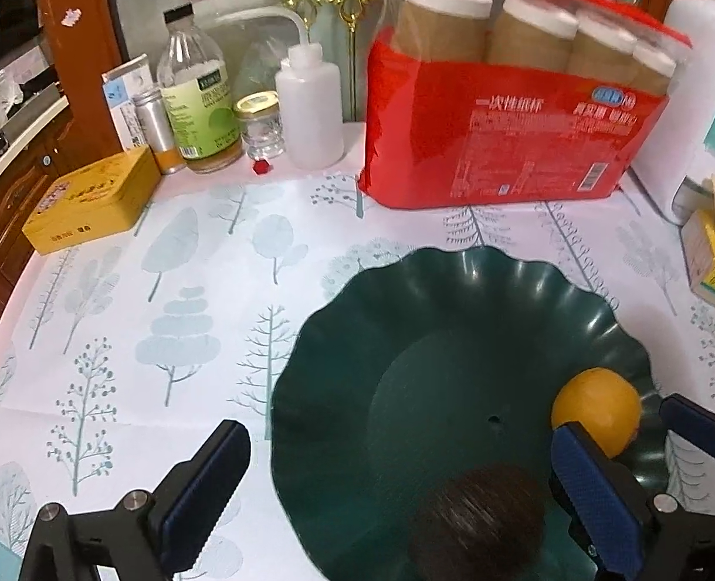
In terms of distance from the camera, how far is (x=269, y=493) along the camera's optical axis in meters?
0.177

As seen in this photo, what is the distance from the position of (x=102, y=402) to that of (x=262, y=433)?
13.9cm

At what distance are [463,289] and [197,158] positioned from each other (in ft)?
1.027

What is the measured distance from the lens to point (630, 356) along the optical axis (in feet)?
0.617

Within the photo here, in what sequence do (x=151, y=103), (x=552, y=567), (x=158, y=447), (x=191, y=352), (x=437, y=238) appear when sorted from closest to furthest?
(x=552, y=567)
(x=158, y=447)
(x=191, y=352)
(x=437, y=238)
(x=151, y=103)

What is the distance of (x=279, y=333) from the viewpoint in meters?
0.242

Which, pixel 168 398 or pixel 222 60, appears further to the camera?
pixel 222 60

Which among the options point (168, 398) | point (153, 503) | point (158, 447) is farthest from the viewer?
point (168, 398)

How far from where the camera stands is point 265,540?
0.160m

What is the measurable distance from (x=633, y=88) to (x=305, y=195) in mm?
312

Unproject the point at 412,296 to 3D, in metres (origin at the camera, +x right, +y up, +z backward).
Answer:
(0.036, -0.004, -0.236)

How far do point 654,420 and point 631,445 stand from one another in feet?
0.076

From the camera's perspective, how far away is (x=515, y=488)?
0.127 metres

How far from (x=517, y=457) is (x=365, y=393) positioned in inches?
3.84

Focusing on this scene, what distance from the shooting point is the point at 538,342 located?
0.715ft

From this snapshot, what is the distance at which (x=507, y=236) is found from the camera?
288 mm

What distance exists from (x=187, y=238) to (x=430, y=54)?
0.835 feet

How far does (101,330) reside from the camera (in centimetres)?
25.3

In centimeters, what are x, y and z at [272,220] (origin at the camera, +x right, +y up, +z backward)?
(-7.7, 6.3, -31.4)

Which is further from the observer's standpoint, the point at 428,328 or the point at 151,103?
the point at 151,103

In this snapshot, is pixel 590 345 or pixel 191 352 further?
pixel 191 352

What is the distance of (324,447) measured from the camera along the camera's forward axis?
0.593 feet

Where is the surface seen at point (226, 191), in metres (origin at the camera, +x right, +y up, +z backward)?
(-0.137, 0.104, -0.349)
